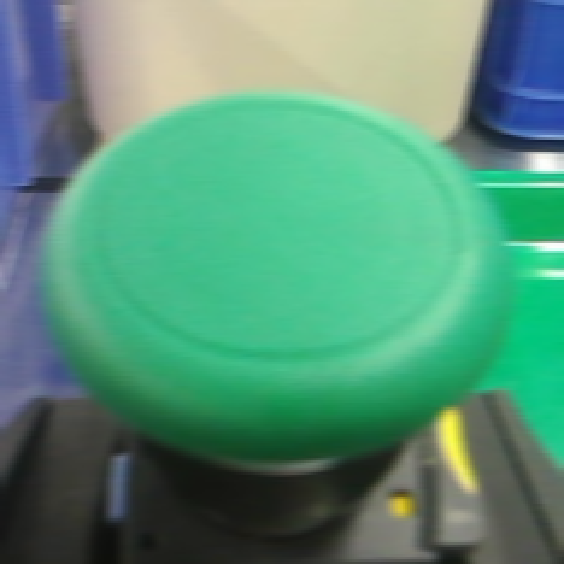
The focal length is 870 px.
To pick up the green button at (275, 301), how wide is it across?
~4.0 cm
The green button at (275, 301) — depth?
~7.0 cm
